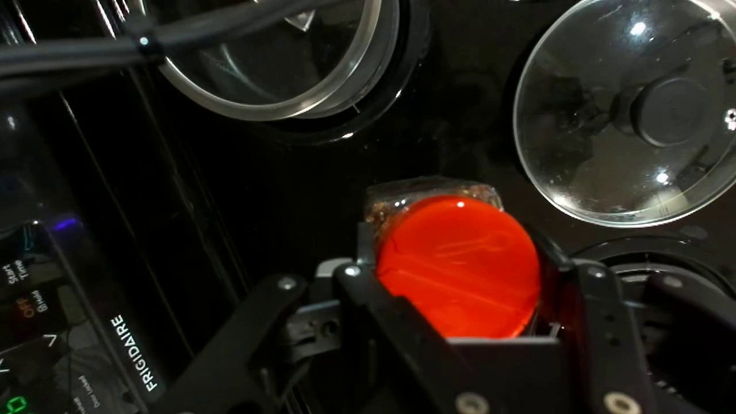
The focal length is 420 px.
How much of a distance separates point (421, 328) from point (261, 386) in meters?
0.036

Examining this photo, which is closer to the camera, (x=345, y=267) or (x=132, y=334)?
(x=345, y=267)

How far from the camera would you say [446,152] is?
1.362 ft

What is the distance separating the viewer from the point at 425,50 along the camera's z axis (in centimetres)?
39.4

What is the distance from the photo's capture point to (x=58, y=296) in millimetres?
284

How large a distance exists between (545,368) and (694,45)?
1.268 ft

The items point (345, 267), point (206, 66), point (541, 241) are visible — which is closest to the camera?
point (345, 267)

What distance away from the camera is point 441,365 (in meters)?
0.077

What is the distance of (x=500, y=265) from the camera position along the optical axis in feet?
0.466

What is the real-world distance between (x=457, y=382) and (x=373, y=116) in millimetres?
360

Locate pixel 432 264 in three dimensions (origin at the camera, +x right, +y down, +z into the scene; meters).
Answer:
(0.021, 0.019, 0.141)

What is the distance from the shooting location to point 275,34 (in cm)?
39.2

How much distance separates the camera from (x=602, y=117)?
0.376 meters

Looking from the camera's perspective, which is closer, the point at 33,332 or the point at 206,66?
the point at 33,332

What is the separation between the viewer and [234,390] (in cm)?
8.1

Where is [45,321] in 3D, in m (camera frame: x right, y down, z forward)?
(-0.212, 0.074, 0.276)

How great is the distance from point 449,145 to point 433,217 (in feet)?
0.938

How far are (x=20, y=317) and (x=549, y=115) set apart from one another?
42.5 centimetres

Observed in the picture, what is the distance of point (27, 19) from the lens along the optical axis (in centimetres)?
34.6

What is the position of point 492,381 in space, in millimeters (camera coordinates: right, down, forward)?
(24, 35, 85)

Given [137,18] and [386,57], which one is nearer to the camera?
[137,18]

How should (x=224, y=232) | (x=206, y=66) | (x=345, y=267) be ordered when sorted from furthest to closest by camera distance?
(x=224, y=232) → (x=206, y=66) → (x=345, y=267)

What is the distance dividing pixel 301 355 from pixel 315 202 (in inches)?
13.15
